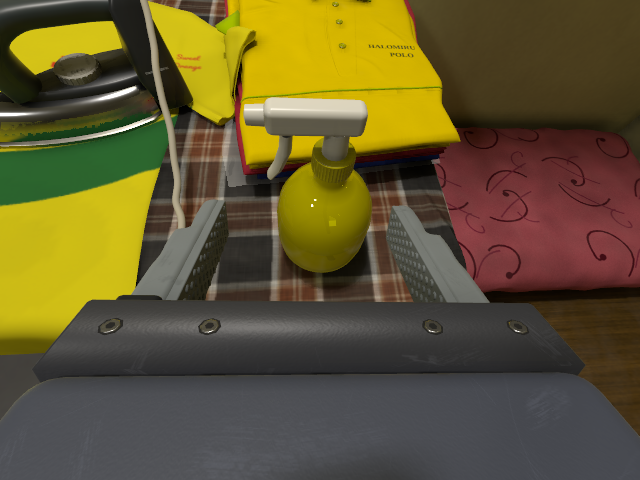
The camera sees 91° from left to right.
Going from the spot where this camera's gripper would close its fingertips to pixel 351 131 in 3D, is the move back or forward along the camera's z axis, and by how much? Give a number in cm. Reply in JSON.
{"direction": "forward", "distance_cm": 3.0}

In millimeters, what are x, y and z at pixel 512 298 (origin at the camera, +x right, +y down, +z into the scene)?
(452, 137, 741)

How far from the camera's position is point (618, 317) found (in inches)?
29.13

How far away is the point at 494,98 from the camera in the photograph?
82.2 centimetres

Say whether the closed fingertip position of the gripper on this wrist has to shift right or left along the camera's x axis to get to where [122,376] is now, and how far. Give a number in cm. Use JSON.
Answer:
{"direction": "left", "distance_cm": 3.2}

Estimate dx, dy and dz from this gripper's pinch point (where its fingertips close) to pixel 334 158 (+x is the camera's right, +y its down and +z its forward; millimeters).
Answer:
(15, -45, 49)

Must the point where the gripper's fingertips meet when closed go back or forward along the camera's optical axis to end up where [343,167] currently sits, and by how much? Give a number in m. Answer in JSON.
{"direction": "forward", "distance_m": 0.050}

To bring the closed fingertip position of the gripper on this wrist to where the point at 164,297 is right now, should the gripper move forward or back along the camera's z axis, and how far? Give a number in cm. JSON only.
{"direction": "back", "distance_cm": 7.0}

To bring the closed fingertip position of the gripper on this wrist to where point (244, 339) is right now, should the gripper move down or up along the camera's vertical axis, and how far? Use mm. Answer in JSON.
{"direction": "down", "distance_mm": 31}

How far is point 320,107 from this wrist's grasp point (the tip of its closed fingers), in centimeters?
6.9

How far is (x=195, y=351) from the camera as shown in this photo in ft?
0.21

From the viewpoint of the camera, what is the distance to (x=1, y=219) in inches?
12.54

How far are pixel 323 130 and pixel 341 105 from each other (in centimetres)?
1.7

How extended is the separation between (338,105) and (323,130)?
0.02 metres

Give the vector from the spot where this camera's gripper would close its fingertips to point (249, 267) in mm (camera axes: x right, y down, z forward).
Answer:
(-66, 38, 157)

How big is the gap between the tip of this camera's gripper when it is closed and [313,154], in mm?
72

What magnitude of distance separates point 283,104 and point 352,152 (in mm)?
60

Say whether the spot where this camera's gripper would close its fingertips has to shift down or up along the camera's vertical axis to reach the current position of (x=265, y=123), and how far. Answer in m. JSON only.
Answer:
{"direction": "up", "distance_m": 0.059}

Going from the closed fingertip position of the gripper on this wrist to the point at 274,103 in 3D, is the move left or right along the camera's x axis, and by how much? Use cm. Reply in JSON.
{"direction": "left", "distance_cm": 2.1}

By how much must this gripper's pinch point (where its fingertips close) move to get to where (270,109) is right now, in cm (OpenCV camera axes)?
(-2.3, -6.4, 1.6)
